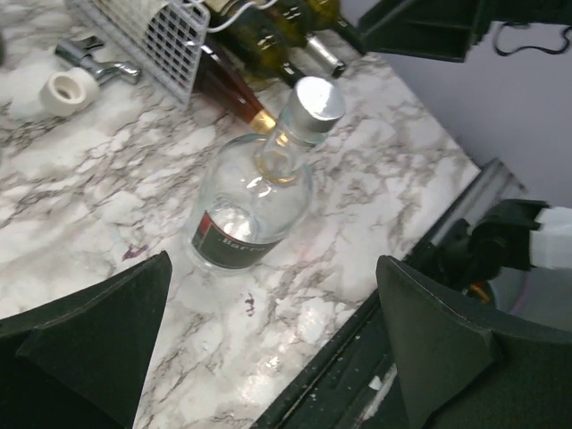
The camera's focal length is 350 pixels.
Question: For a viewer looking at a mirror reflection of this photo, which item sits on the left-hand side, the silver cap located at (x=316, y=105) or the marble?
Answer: the silver cap

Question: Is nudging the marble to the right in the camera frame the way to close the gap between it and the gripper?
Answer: yes

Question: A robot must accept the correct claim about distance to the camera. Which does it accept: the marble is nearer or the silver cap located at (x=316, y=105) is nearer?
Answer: the silver cap is nearer

